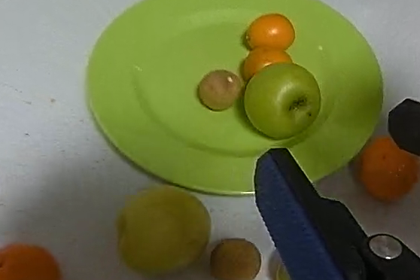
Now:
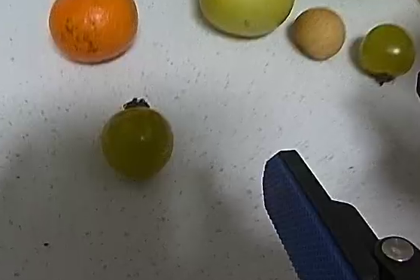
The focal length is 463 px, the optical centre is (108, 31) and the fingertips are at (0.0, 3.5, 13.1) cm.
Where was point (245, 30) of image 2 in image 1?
[161, 269]
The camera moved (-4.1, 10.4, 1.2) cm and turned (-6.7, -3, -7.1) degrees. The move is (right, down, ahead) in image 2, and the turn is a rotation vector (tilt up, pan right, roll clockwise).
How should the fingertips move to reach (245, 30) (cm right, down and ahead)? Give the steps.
In image 1: (161, 269)
Lens distortion: too large to triangulate
Depth by eye ≈ 21.9 cm
Right of the camera ≈ 6.7 cm
Down from the camera ≈ 0.0 cm
From the fingertips = (right, down, depth) - fingertips = (6.7, 0.0, 21.9) - (0.0, 3.5, 13.1) = (6.7, -3.5, 8.8) cm
Between the fingers? no
